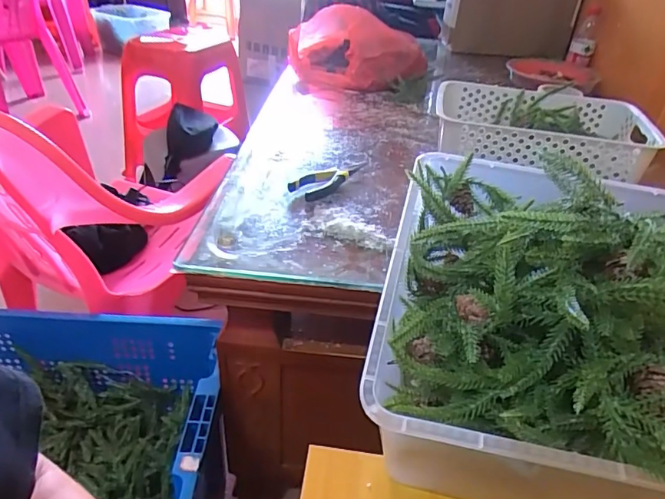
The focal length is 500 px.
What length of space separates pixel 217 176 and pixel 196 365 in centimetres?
33.3

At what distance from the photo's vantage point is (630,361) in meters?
0.311

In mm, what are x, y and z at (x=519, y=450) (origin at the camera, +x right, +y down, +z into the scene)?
(105, 113, 280)

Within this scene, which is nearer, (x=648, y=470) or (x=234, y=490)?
(x=648, y=470)

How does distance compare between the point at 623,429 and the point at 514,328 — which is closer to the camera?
the point at 623,429

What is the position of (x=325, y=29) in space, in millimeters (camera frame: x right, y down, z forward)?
(-19, -562, 1267)

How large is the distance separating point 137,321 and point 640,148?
806 millimetres

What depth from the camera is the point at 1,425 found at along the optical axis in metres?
0.261

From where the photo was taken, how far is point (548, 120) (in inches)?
31.65

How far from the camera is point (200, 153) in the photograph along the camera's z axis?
4.730 feet

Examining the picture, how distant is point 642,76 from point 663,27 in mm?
116

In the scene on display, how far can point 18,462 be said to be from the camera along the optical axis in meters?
0.263

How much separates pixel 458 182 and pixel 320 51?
105.1 cm

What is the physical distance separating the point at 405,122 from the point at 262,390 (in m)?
0.637

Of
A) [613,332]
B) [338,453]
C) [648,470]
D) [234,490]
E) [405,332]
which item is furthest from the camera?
[234,490]

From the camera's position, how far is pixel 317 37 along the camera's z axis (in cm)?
132.6

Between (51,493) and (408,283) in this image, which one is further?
(408,283)

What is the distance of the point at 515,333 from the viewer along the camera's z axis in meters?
0.356

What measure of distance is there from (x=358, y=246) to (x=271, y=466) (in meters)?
0.440

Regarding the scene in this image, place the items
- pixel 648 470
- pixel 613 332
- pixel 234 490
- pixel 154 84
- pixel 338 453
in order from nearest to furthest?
pixel 648 470, pixel 613 332, pixel 338 453, pixel 234 490, pixel 154 84

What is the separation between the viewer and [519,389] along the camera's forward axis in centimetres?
32.2

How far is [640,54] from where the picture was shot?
118.6cm

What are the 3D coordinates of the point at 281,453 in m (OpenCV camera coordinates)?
(-0.083, 0.330, 0.802)
